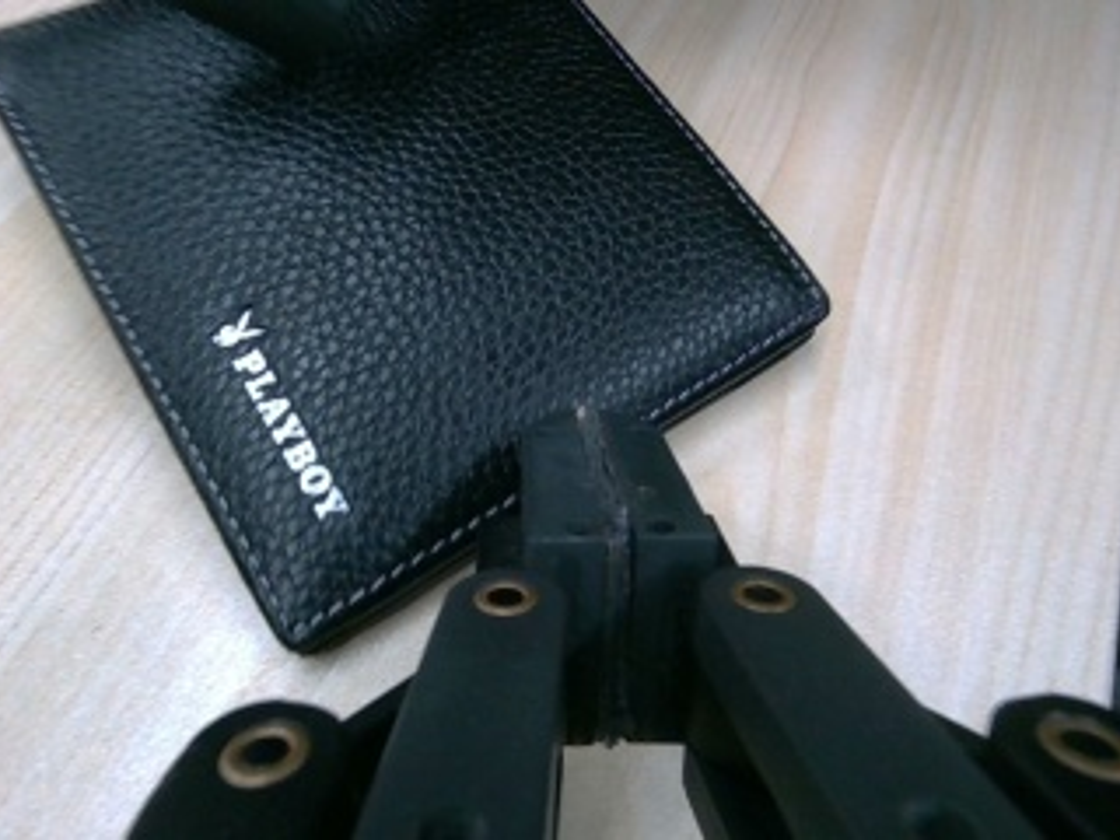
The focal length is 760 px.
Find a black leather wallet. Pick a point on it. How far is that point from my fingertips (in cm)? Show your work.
Where the fingertips would meet: pixel (590, 470), depth: about 11.4 cm
Black leather wallet: pixel (418, 239), depth: about 12.9 cm
Ahead = object depth - fingertip depth = 12.9 - 11.4 = 1.5 cm
Right of the fingertips: about -2.8 cm
Down from the fingertips: about -3.8 cm
Distance = sqrt(ahead^2 + right^2 + down^2) = sqrt(1.5^2 + (-2.8)^2 + (-3.8)^2) = 5.0 cm
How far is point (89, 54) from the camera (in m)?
0.14
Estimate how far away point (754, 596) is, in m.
0.07
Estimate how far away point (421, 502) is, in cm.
9.5
